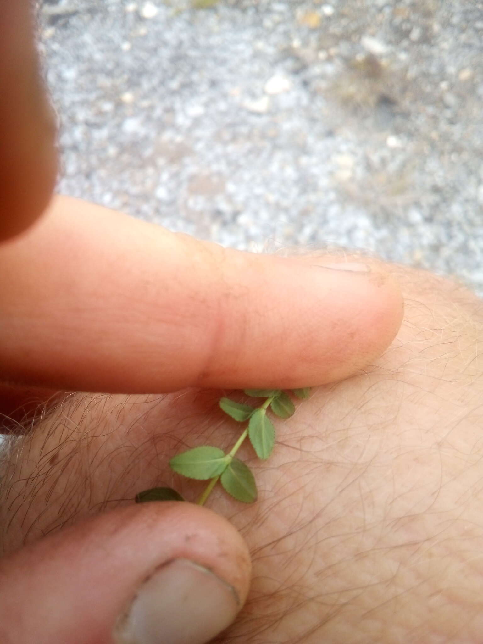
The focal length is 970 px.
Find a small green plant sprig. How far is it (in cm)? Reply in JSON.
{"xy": [229, 462], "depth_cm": 11.8}
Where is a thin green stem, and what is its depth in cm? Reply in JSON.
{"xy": [231, 455], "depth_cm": 11.9}
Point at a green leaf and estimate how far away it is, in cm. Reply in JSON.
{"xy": [200, 462], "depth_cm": 11.7}
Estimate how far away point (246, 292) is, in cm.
13.6
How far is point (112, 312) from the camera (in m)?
0.129
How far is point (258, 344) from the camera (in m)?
0.133
